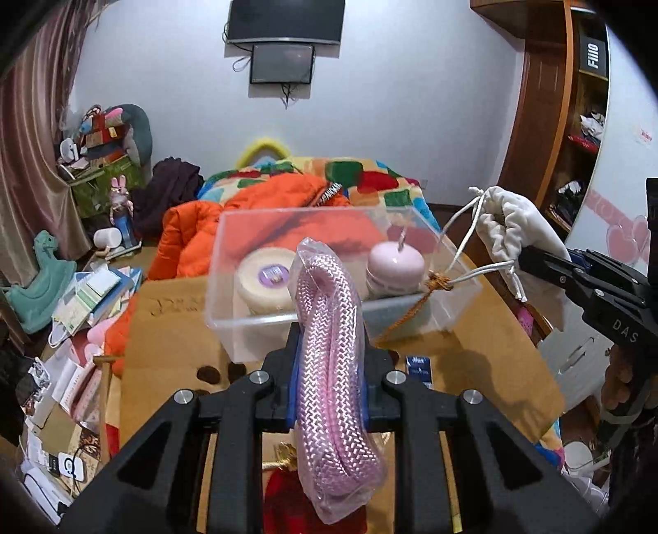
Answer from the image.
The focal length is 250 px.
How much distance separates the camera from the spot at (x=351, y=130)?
164cm
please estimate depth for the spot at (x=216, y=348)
23cm
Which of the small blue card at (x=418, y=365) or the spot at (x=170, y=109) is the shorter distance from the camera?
The small blue card at (x=418, y=365)
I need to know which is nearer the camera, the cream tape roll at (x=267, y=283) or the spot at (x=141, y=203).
The cream tape roll at (x=267, y=283)
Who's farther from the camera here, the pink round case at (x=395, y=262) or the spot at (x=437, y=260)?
The spot at (x=437, y=260)
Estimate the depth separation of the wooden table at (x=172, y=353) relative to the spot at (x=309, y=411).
14cm
